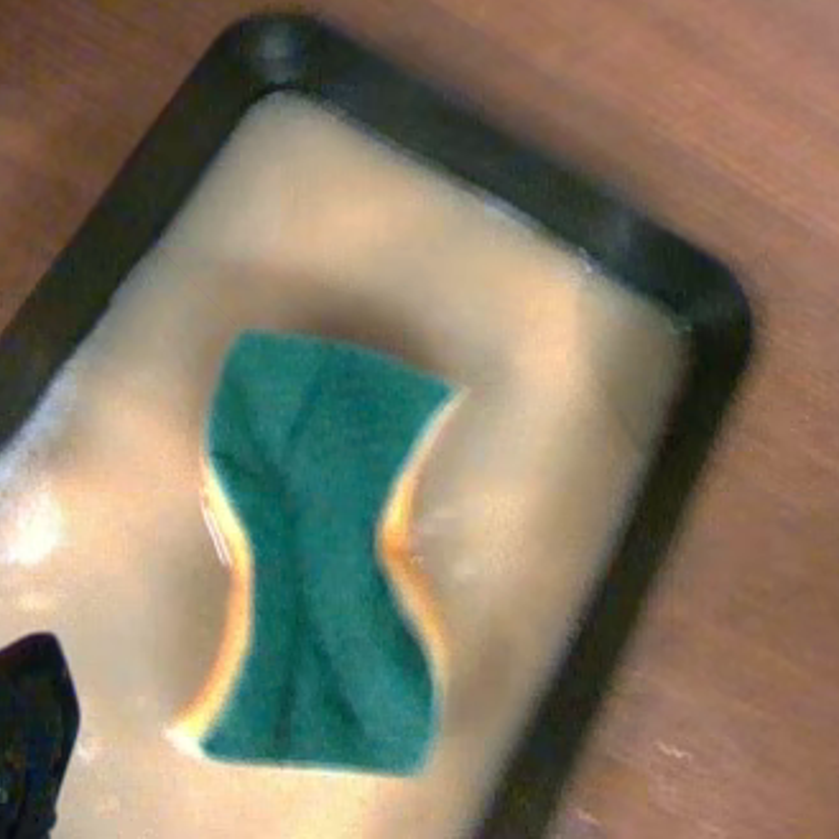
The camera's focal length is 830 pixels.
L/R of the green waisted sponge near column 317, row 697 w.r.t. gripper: Left
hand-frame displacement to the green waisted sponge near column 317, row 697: Left: 0.043 m, down: 0.098 m, forward: 0.088 m
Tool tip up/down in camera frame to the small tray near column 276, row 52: Up
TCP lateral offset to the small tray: Left: 0.067 m
